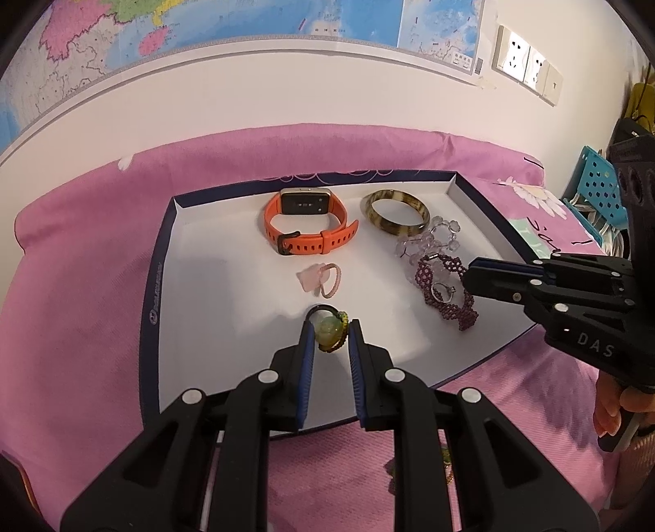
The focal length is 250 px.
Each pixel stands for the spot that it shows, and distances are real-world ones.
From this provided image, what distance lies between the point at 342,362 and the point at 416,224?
0.436 ft

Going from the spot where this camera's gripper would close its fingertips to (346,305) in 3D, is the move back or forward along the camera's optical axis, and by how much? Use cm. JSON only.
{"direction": "forward", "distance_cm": 3.0}

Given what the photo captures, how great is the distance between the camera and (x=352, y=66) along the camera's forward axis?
8.91 inches

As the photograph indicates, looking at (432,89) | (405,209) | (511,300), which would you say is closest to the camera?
(511,300)

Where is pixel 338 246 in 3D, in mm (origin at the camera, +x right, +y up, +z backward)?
(7, 13, -191)

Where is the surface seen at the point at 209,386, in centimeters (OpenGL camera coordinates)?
(-6.7, -6.8, -11.6)

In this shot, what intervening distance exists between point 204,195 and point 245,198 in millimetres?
36

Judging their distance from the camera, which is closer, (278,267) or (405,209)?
(278,267)

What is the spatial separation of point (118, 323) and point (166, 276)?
0.056 meters

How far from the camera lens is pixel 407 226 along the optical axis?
0.667ft

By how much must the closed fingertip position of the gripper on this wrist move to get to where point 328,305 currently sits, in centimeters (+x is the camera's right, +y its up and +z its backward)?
(-0.1, 0.9, -2.8)

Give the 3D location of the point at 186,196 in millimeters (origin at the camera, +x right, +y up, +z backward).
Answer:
(-122, 57, -183)

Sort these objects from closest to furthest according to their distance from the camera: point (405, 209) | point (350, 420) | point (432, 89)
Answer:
point (350, 420) → point (405, 209) → point (432, 89)

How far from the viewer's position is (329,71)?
0.225 meters

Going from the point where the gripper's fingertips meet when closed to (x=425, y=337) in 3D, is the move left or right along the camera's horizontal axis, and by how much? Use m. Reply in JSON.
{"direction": "right", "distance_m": 0.062}

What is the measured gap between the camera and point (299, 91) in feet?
0.777

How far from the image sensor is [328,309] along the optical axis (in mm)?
156

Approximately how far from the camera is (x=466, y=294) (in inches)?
6.69

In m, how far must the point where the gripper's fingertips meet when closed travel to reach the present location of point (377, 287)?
0.058

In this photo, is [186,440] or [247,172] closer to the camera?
[186,440]

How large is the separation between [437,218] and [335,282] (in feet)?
0.333

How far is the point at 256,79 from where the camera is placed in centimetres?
21.2

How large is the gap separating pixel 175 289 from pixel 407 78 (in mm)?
345

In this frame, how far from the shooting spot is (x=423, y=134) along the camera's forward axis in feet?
1.002

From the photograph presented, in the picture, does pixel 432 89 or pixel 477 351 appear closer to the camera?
pixel 477 351

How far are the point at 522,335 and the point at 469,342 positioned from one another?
5.3 centimetres

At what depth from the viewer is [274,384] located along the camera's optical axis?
75mm
